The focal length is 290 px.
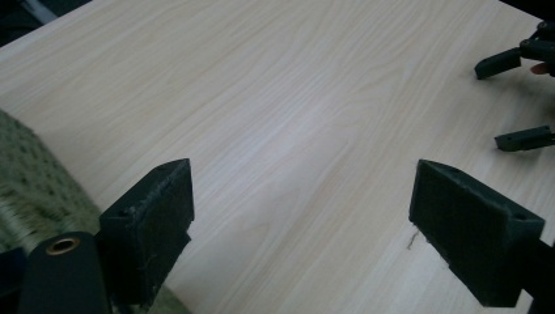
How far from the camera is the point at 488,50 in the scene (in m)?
0.36

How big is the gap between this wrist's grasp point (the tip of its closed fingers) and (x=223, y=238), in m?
0.15

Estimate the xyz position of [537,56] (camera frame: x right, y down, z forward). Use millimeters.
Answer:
(266, -103, 290)

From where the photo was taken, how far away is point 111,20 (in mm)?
351

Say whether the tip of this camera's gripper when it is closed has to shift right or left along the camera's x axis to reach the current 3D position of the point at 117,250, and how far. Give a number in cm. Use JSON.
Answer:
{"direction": "left", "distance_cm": 4.5}

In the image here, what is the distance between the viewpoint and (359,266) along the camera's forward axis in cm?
23.4

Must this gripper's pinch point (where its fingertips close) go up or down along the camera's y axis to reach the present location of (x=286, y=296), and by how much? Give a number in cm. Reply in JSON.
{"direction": "down", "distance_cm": 10.1}

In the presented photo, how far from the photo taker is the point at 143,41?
1.106 ft

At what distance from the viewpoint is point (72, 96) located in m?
0.30

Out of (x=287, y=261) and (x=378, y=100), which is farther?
(x=378, y=100)

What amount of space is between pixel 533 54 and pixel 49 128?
1.627ft

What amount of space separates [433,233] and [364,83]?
0.880ft

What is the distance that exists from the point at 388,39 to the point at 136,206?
0.38 m

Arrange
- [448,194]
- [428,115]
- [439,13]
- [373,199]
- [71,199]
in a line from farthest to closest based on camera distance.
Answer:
[439,13]
[428,115]
[373,199]
[71,199]
[448,194]

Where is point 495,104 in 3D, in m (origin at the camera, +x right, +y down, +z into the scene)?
(0.248, -0.061, 0.320)

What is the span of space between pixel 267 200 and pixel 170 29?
0.25m

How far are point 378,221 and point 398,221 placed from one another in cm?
1.8

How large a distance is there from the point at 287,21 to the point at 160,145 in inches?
8.86

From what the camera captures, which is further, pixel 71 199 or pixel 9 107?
pixel 9 107

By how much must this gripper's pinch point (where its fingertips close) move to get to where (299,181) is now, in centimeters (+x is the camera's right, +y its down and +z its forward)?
(1.0, 1.5, 15.2)

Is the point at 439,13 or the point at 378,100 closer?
the point at 378,100

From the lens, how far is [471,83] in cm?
33.3

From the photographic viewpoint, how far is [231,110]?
11.71 inches

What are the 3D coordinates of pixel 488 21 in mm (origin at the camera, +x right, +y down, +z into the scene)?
(287, -185, 383)

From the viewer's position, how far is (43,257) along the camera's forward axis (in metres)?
0.06

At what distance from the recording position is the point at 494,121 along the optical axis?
30.9 cm

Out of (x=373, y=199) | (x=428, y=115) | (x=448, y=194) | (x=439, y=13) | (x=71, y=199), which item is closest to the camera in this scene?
(x=448, y=194)
